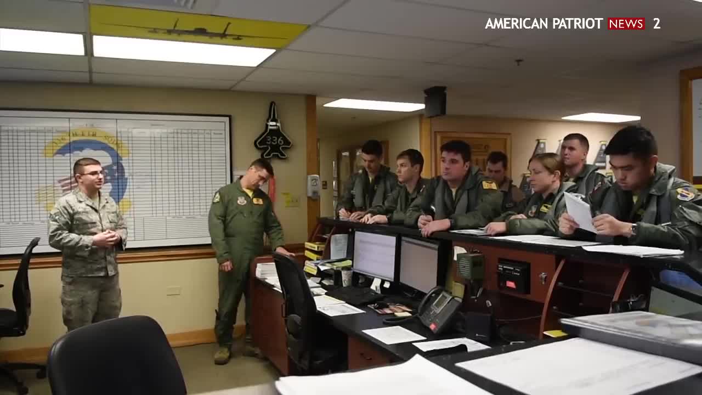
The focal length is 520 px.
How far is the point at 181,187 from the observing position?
489cm

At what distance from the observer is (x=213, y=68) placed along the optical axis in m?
4.01

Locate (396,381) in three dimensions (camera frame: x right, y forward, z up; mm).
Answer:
(70, 802, -280)

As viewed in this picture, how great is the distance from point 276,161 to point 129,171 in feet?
4.43

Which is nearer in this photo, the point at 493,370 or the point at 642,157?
the point at 493,370

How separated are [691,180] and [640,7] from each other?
1.54m

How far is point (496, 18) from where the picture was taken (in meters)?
2.91

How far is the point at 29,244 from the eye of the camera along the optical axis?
4.16 meters

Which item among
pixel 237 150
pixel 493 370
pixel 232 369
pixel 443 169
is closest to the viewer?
pixel 493 370

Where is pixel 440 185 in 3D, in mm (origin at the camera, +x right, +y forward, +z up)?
(592, 3486, 82)

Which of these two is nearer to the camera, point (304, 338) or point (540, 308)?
point (540, 308)

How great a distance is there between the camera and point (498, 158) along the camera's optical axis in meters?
5.57

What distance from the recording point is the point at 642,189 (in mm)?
2215

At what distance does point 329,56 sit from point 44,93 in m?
2.56

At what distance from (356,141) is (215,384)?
18.9 feet

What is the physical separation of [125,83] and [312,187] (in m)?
1.95

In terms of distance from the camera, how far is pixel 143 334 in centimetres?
165

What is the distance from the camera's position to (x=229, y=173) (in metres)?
5.03

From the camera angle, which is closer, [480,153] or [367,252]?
[367,252]

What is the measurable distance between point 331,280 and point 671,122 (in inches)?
110

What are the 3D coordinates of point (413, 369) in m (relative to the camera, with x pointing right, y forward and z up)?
(0.10, 0.85, -0.28)

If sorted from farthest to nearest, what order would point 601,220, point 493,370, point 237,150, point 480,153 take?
point 480,153 → point 237,150 → point 601,220 → point 493,370

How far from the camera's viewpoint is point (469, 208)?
10.8 feet
